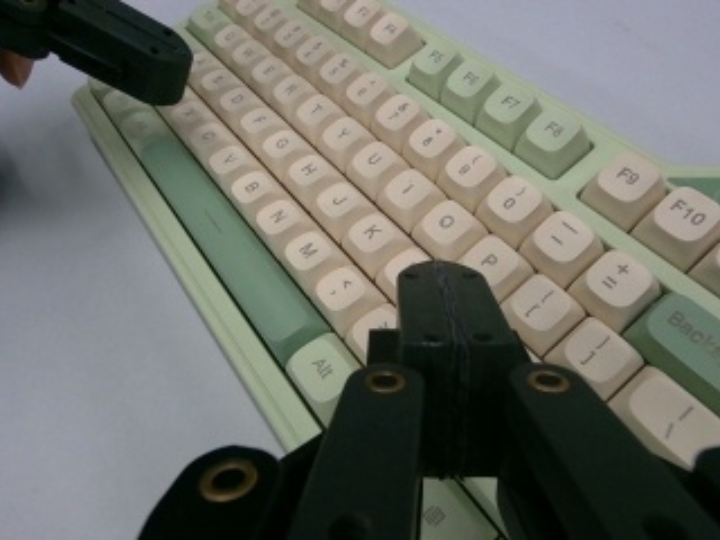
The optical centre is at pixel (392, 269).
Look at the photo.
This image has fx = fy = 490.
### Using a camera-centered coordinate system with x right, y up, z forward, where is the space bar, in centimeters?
(-3.6, -1.1, 14.9)

